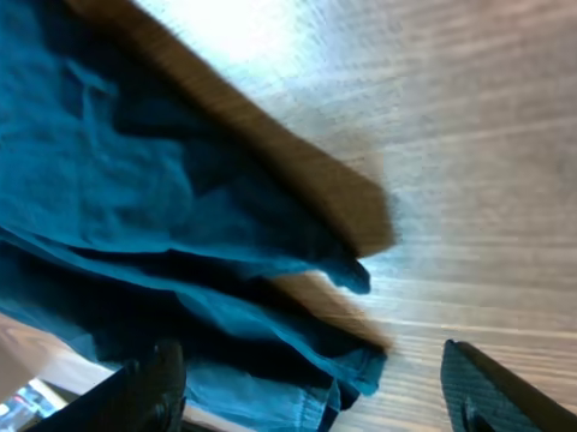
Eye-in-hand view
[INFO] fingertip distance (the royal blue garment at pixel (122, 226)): 10.6 centimeters
